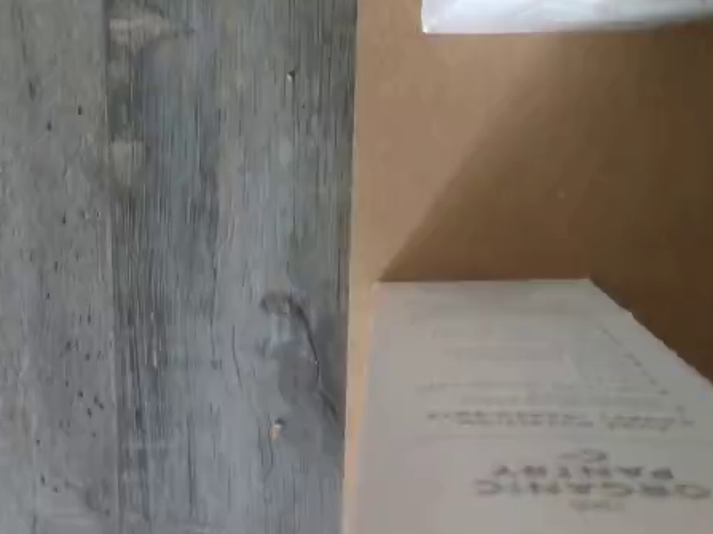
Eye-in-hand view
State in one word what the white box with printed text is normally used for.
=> Packaging
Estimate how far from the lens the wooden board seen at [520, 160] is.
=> 0.289 m
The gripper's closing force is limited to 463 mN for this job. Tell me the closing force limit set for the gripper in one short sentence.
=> The gripper's closing force is limited to 463 mN.
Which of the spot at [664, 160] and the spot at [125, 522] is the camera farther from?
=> The spot at [125, 522]
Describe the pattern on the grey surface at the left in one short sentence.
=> It has a weathered wood-grain pattern with streaks, knots and small dark specks.
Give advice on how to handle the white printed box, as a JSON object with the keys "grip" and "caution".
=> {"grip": "hold it gently by two opposite sides", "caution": "avoid squeezing hard enough to crush it"}
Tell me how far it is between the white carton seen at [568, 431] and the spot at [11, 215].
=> 0.267 m
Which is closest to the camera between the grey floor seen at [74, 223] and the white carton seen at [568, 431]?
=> The white carton
